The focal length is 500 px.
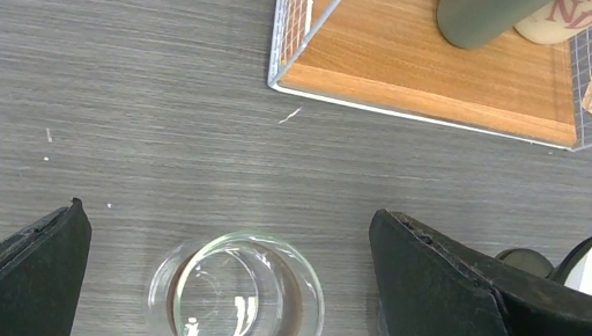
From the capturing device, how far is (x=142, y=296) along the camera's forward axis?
1.121ft

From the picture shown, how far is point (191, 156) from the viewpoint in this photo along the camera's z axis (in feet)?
1.23

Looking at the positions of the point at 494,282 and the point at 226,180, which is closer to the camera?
the point at 494,282

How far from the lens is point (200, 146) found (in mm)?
380

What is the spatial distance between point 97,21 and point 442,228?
0.33 metres

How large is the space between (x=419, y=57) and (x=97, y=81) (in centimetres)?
27.4

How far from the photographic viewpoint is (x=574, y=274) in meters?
0.23

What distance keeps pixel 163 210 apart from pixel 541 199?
1.113 ft

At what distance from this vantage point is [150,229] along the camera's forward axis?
354mm

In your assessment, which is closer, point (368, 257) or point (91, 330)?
point (91, 330)

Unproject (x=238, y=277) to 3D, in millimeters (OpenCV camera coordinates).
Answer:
(-43, 80, 366)

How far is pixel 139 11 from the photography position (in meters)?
0.39

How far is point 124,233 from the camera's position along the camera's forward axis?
0.35 m

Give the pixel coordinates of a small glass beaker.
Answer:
[236,315]

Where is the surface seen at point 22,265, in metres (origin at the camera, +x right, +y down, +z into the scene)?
(-0.056, 0.020, 0.097)

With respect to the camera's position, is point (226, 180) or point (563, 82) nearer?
point (226, 180)

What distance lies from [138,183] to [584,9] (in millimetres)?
394

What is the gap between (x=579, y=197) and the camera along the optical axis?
1.614 feet
